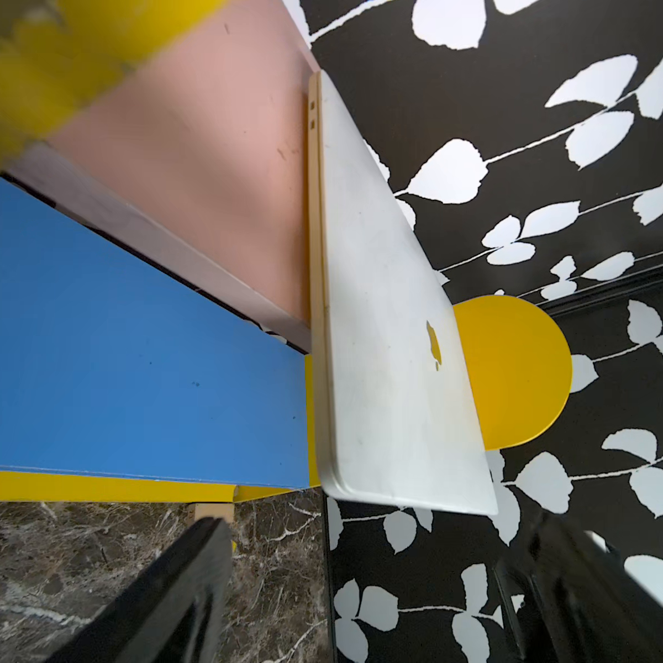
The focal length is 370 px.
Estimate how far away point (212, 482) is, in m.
0.403
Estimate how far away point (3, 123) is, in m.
0.065
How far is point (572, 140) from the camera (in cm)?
46.3
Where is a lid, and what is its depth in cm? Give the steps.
Location: (388, 374)
Edge pixels: (320, 71), (411, 507)
Size in pixels = √((411 − 320)² + (507 − 71)²) = 445 px
Real size ≈ 20.9 cm
Distance = focal length × real size / size in pixels = 370 × 20.9 / 445 = 17.4 cm
